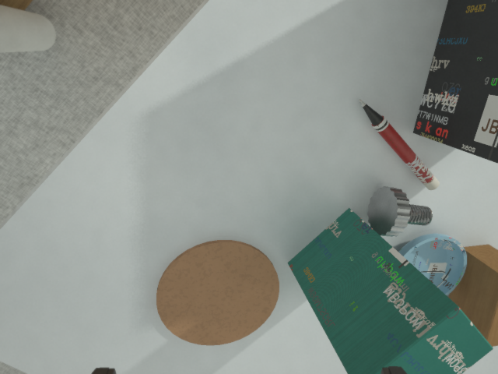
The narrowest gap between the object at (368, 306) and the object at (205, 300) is 12 mm.
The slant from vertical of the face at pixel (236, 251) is 90°.
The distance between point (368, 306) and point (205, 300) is 134 mm.
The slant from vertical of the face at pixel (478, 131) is 0°.
